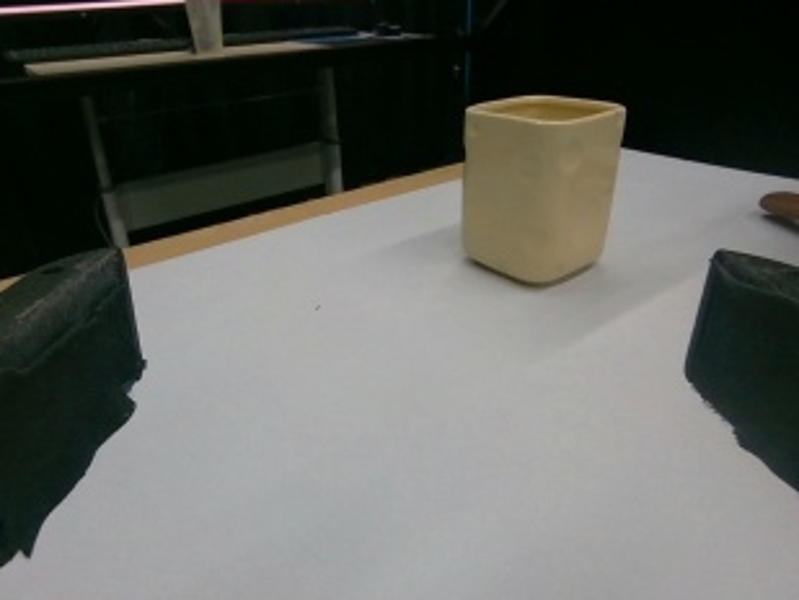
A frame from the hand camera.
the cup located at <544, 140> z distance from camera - 33 centimeters.
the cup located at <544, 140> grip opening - 10 centimeters.
